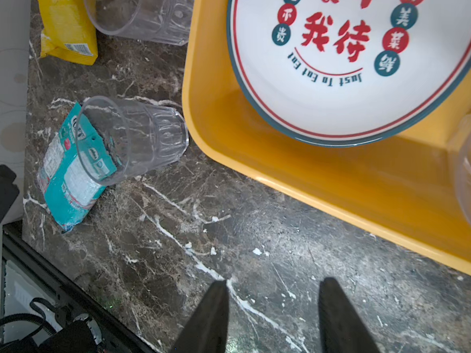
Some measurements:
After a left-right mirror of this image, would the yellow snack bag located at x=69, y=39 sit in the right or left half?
right

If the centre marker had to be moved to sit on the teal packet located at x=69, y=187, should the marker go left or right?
left

